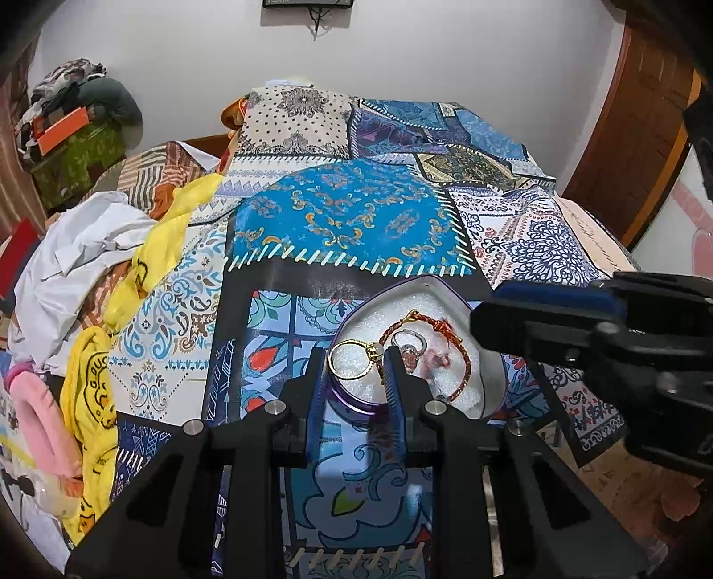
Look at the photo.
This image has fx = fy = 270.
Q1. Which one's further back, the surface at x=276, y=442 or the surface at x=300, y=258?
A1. the surface at x=300, y=258

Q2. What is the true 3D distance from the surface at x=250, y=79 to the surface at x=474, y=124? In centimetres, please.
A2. 106.9 cm

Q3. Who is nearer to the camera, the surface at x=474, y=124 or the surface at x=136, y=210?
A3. the surface at x=136, y=210

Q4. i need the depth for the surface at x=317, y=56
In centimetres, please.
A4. 94.9 cm

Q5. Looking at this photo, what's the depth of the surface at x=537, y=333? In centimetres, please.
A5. 6.8 cm

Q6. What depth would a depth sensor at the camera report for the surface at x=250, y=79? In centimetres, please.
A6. 97.1 cm

